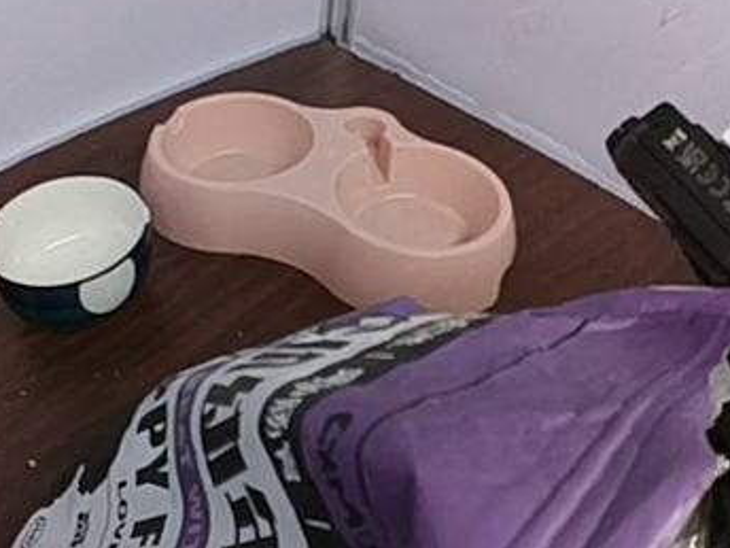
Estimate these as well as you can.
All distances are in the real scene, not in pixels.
> How distant is pixel (151, 343) from pixel (344, 11)? Round it. Spell it out.
Fifty-three centimetres
> Distance, pixel (66, 149) to the pink double bowl located at (323, 221)? Round it. Spell it out.
Twenty-nine centimetres
> Nearer to camera: the pink double bowl located at (323, 221), or pixel (425, 472)?
Pixel (425, 472)
> How much farther from the camera is pixel (66, 149) than pixel (378, 525)? Round it. Spell it out.
Fifty-two centimetres
> Say the depth of pixel (344, 11). Round it. Spell it out.
Eighty-three centimetres
> What is the distance between pixel (425, 472) and pixel (28, 134), measured point to point? Round it. Spell it out.
Sixty-five centimetres
